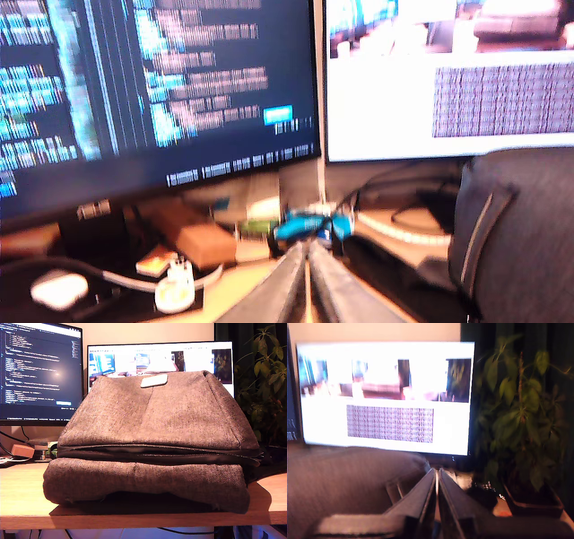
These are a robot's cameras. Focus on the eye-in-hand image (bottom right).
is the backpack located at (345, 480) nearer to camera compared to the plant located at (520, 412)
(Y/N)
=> Y
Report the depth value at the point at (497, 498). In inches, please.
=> Approximately 24.1in.
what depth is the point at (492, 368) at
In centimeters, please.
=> The camera is 53.6cm from the point at (492, 368).
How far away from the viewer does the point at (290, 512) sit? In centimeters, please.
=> Roughly 22.6cm.
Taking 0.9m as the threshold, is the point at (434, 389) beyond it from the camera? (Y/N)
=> N
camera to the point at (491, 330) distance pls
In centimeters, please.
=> It's 56.5cm away.
